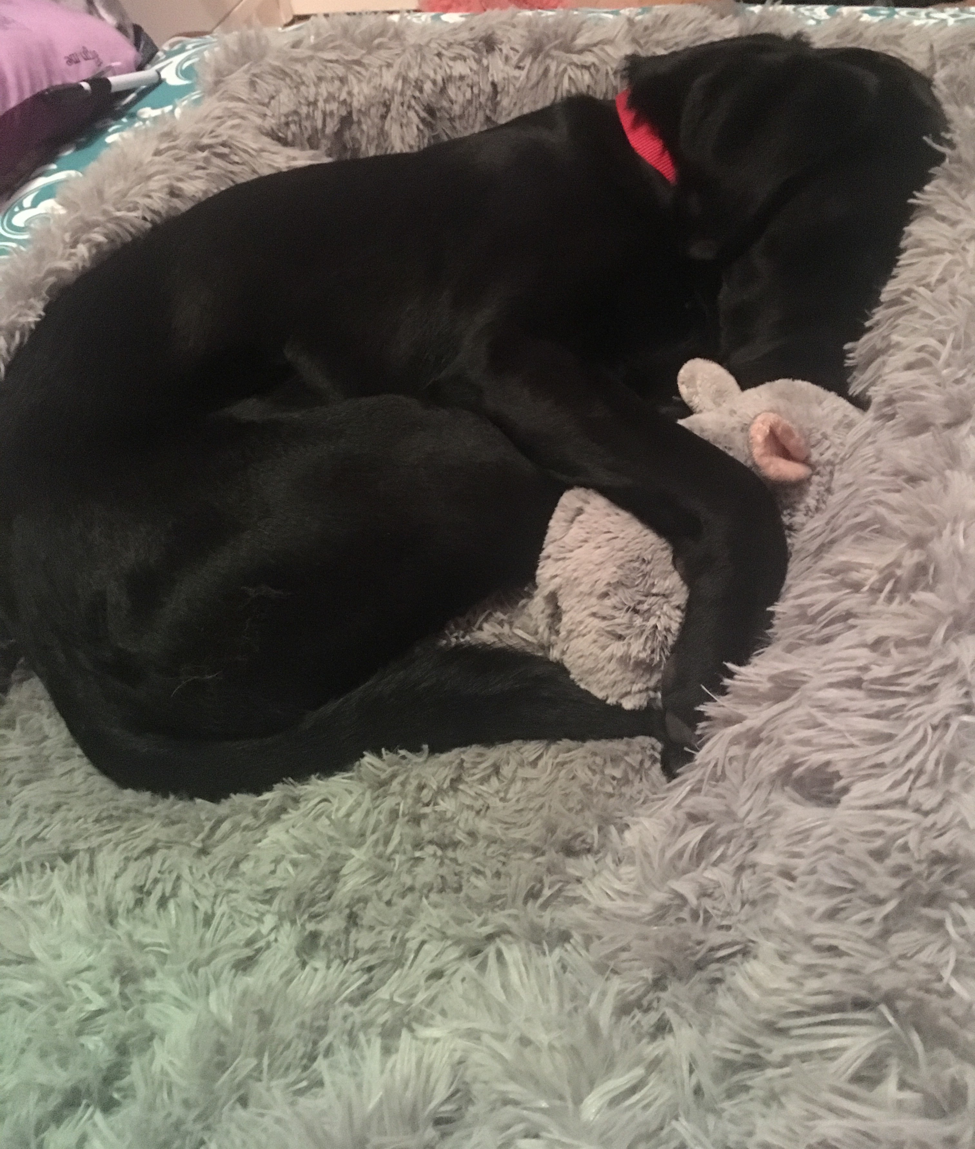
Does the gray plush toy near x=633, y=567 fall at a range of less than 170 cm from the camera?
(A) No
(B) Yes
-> B
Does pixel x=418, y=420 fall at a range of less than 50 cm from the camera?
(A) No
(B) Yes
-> A
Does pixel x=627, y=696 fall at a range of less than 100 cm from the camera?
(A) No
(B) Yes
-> B
